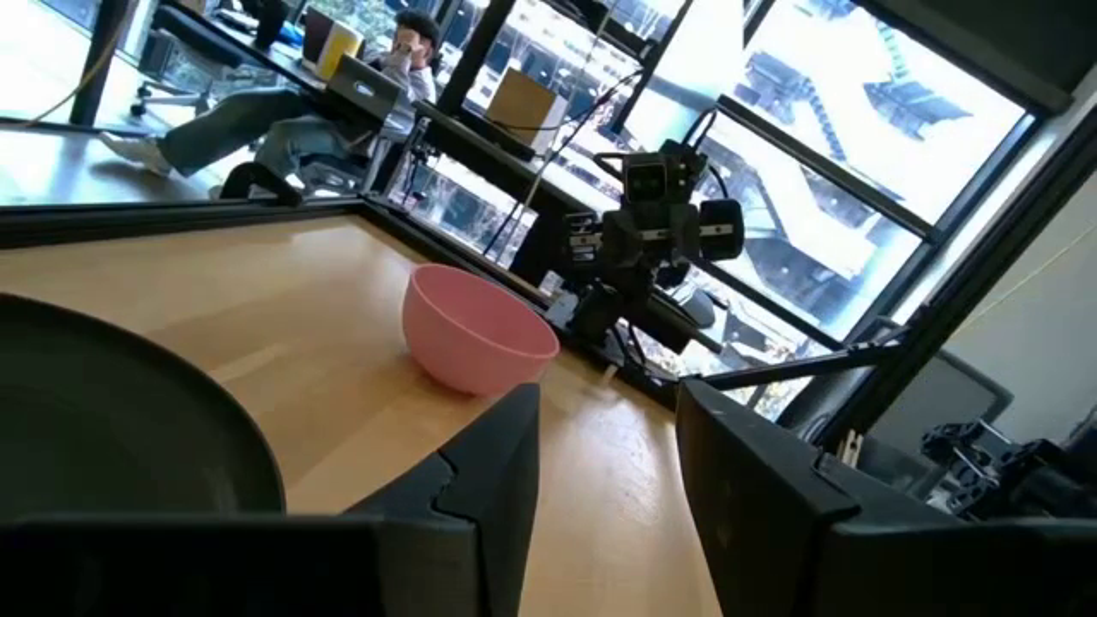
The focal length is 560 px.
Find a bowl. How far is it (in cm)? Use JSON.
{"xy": [482, 341], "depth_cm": 44.4}
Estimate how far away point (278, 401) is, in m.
0.362
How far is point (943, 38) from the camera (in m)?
2.679
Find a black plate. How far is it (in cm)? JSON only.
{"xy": [127, 436], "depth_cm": 26.5}
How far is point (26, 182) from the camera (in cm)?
210.4
